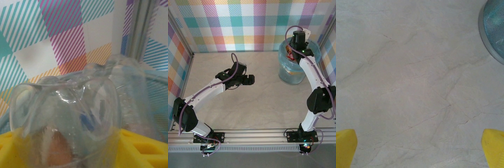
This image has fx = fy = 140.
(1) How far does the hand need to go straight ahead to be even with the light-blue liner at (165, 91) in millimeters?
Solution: 80 mm
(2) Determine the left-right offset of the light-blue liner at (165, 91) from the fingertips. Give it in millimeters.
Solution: 121 mm right
